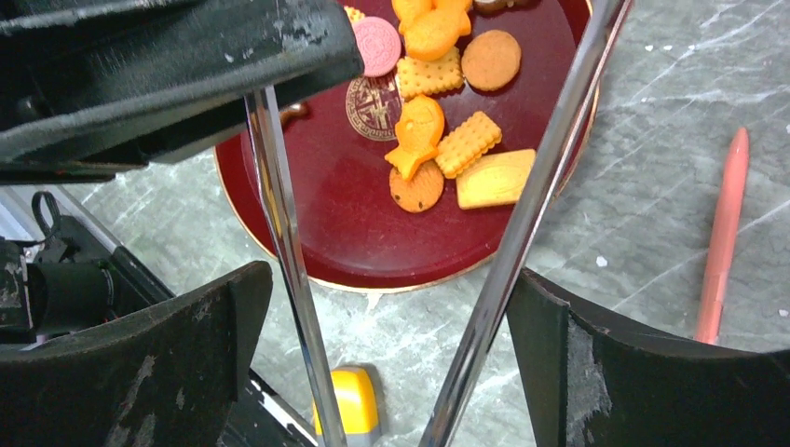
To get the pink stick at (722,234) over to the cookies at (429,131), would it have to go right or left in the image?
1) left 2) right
1

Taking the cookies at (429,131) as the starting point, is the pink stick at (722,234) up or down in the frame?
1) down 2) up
1

